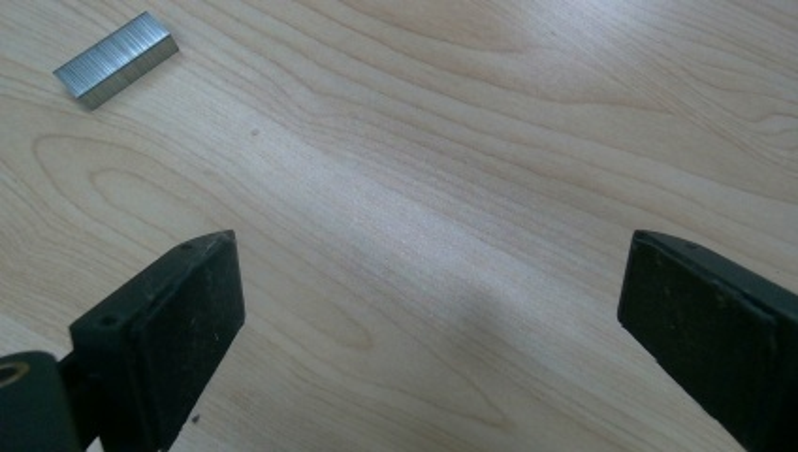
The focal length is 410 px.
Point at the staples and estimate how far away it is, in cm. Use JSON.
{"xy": [115, 59], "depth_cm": 13.2}
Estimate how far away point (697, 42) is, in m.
0.171
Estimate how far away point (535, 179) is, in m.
0.147
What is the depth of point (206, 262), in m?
0.076
